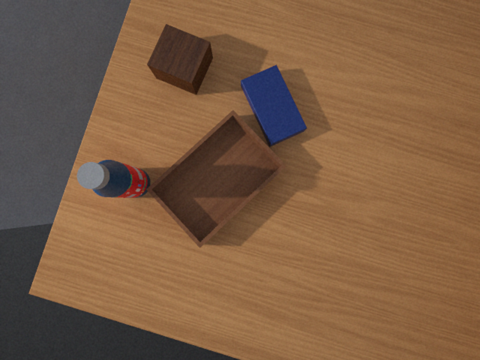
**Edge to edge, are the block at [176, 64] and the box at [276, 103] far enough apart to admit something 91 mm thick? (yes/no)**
no

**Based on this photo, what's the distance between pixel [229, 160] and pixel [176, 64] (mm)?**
161

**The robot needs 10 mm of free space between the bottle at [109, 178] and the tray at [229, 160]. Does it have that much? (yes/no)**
no

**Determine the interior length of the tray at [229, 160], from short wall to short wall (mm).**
164

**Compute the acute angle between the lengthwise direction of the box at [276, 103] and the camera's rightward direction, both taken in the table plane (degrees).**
66

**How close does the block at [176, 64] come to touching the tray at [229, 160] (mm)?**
67

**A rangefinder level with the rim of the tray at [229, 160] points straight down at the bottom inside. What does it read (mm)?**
24

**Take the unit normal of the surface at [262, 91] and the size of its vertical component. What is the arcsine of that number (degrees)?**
90

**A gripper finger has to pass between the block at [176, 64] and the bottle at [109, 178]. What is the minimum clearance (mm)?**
145

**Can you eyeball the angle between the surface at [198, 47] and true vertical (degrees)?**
90

